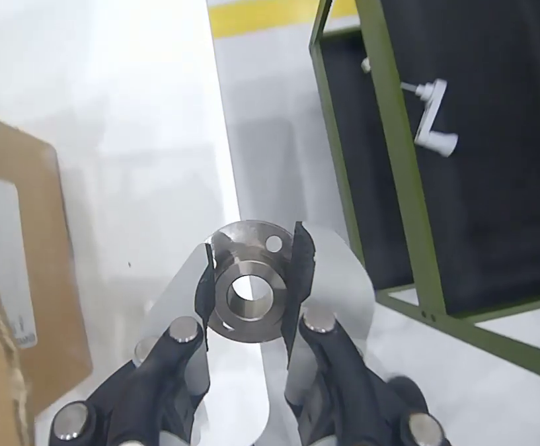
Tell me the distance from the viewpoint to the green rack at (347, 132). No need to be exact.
82 centimeters
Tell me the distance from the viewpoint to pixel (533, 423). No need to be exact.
90 centimeters
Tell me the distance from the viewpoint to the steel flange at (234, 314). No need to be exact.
13 centimeters
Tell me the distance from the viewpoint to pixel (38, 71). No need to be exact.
32 centimeters
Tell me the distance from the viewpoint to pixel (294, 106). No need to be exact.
95 centimeters
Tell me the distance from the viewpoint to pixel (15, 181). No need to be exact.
25 centimeters
